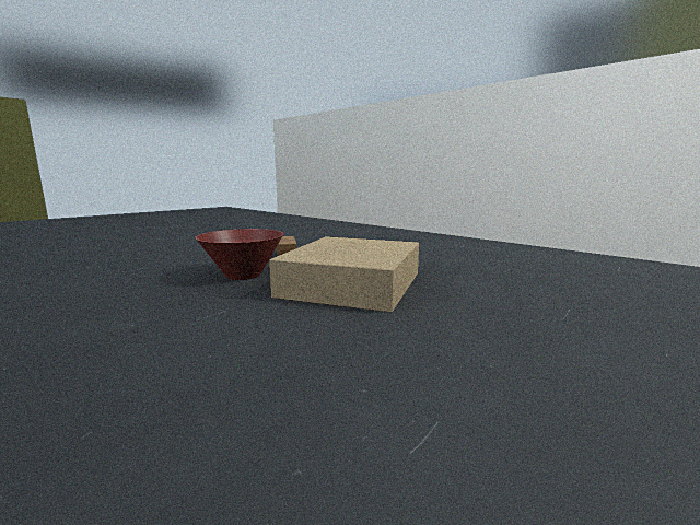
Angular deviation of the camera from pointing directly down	76 degrees
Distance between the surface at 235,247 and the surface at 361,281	0.147 meters
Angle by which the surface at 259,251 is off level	58 degrees
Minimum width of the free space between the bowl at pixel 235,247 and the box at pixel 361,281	0.027 meters
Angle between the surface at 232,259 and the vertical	32 degrees
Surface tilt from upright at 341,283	0 degrees
